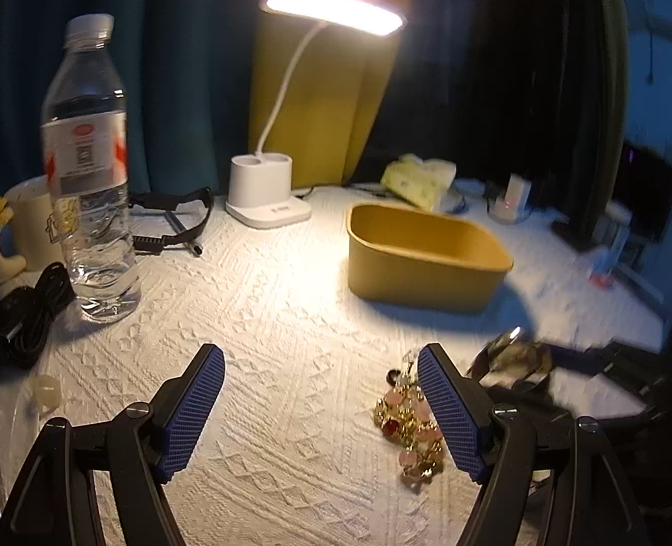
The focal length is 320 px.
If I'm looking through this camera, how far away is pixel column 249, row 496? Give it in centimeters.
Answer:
about 12.5 cm
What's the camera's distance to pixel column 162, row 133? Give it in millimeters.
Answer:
about 355 mm
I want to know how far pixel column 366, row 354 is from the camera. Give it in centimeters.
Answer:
about 22.9 cm
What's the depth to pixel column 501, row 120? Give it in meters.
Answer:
about 0.831 m
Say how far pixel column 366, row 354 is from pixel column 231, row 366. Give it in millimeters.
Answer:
about 98 mm
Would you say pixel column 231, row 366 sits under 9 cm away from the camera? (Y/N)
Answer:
N
